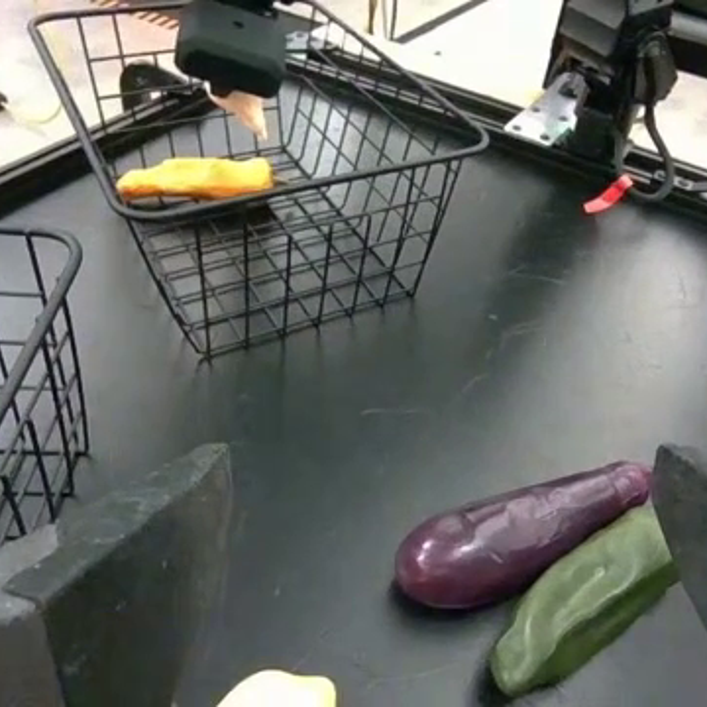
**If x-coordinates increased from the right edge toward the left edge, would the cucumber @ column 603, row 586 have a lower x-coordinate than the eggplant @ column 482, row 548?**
yes

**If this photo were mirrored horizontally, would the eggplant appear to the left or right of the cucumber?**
right

